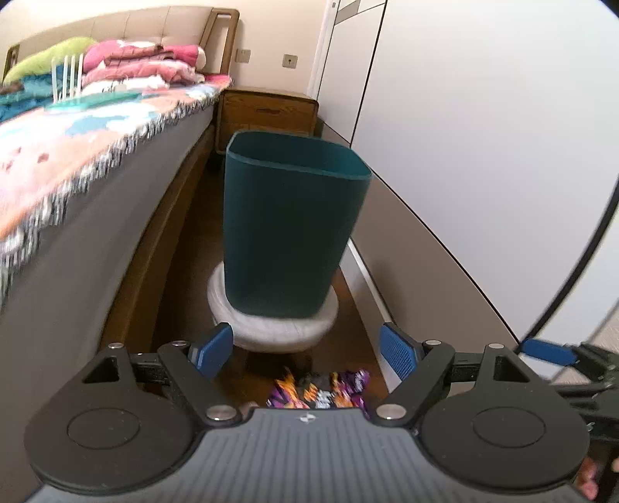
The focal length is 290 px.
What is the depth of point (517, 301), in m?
0.322
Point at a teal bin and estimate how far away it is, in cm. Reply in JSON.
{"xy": [293, 192], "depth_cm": 37.3}
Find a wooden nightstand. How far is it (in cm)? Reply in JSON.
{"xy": [248, 109], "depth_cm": 124.2}
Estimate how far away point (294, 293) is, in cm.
49.3
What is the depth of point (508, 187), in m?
0.344
